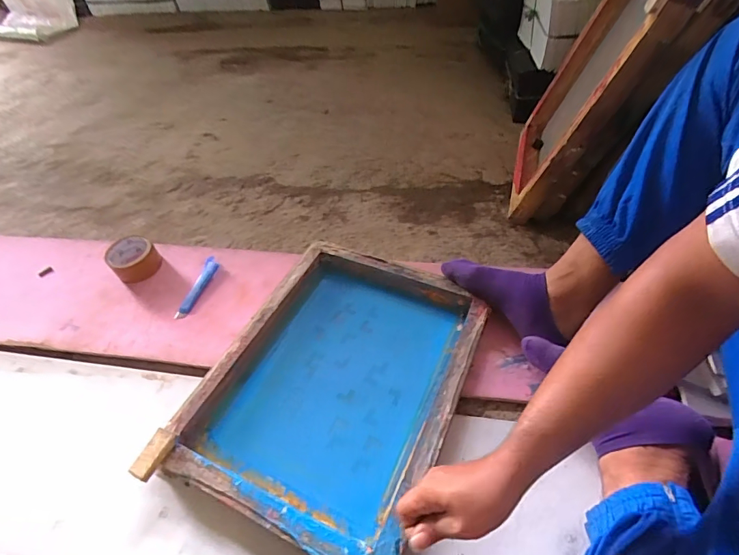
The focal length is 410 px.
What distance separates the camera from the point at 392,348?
677mm

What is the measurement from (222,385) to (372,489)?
265mm

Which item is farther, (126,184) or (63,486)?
(126,184)

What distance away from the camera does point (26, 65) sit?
1552 millimetres

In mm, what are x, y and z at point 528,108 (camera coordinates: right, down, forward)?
(417, -442, 1079)

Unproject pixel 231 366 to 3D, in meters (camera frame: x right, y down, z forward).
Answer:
(-0.210, 0.136, 0.630)

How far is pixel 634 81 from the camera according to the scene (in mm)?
621

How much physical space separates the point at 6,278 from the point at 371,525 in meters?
0.847

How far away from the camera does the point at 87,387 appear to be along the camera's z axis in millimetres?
666

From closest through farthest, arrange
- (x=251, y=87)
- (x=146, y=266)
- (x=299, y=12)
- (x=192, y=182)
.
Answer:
(x=146, y=266) → (x=192, y=182) → (x=251, y=87) → (x=299, y=12)

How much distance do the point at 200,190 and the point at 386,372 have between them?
2.200ft

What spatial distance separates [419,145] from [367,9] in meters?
1.327

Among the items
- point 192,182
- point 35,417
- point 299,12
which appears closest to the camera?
point 35,417

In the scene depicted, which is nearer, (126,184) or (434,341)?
(434,341)

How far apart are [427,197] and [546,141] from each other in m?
0.310

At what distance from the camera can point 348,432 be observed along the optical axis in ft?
1.943

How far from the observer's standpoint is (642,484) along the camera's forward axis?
1.519ft

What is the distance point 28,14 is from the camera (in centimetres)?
192.2

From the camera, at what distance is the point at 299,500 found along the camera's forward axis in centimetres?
53.3

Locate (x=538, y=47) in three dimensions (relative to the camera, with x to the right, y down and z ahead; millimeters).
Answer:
(427, -580, 1041)

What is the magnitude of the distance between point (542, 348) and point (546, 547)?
0.240 meters

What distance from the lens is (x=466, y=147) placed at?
3.483 ft

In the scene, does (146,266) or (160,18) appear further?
(160,18)
